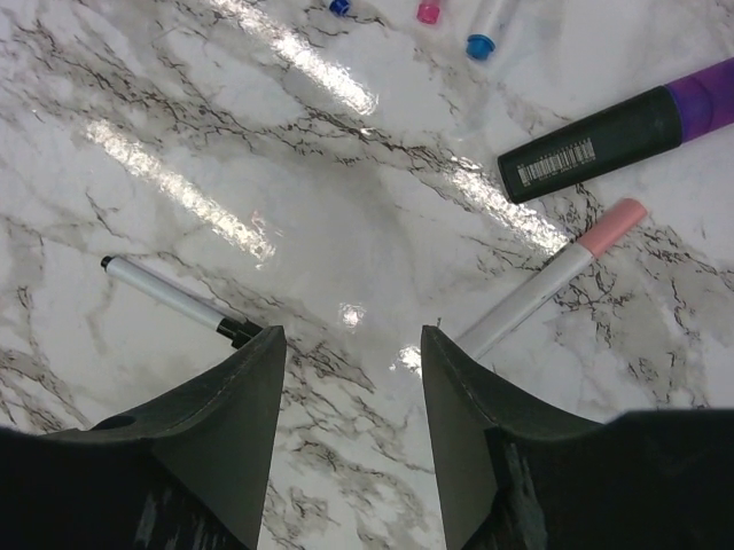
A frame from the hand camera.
The image puts the black-capped pen near x=173, y=298 at a depth of two hundred thirty-six millimetres.
The estimated depth of the pink-capped pen near x=551, y=281 from the camera is two hundred twenty millimetres.
Between the purple highlighter near x=619, y=138 and the point at x=459, y=444, the distance is one hundred sixty-seven millimetres.
The camera is separated from the purple highlighter near x=619, y=138 by one hundred ninety-two millimetres.
The nearer to the camera, of the point at x=371, y=92 and the point at x=62, y=281, is the point at x=371, y=92.
In the real scene, the black-capped pen near x=173, y=298 and the pink-capped pen near x=551, y=281 are separated by one hundred ninety-three millimetres, point to point.
The camera sees the point at x=146, y=221 at a depth of two hundred thirty-six millimetres.
